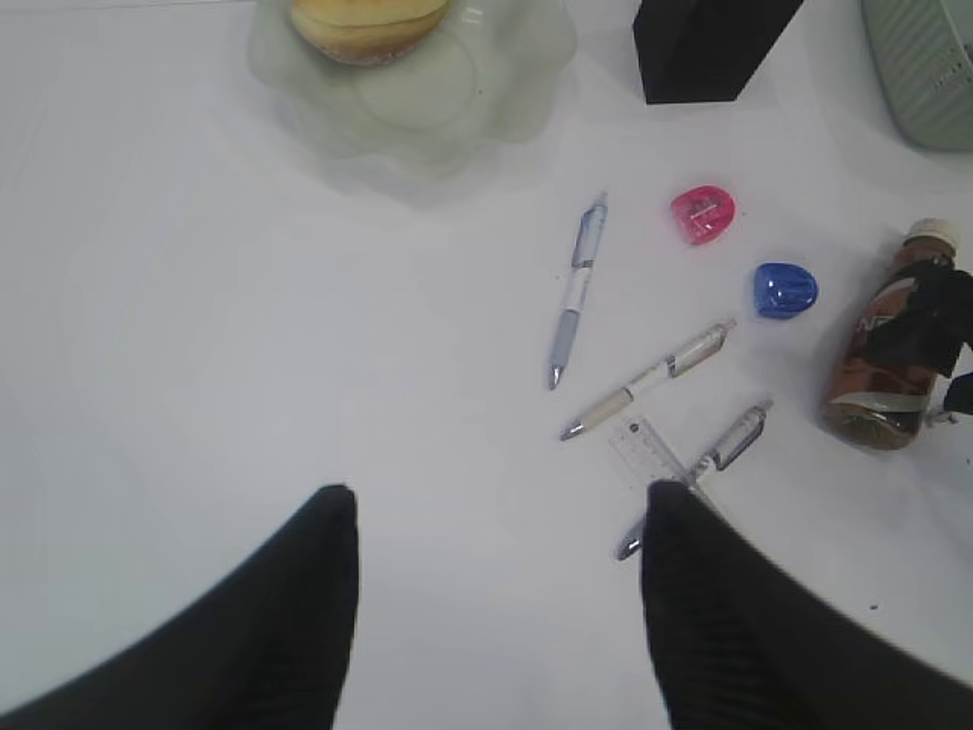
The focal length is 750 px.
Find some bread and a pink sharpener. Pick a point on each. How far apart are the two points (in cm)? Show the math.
Bread: at (359, 31), depth ≈ 49.5 cm
Pink sharpener: at (704, 212), depth ≈ 52.5 cm
Gap in the image plane ≈ 26.2 cm
Depth gap = 52.5 − 49.5 = 3.0 cm
Straight-line distance = √(gap in the image plane² + depth gap²) = √(26.2² + 3.0²) = 26.4 cm
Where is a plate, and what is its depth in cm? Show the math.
Pixel: (478, 84)
Edges: (268, 85), (555, 85)
Size in pixels = 555 − 268 = 287 px
Actual size ≈ 19.0 cm
Distance = focal length × actual size / size in pixels = 750 × 19.0 / 287 = 49.7 cm
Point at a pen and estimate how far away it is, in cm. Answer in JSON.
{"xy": [593, 221], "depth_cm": 52.3}
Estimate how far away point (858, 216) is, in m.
0.553
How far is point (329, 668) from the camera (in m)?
0.102
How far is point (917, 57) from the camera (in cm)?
53.4
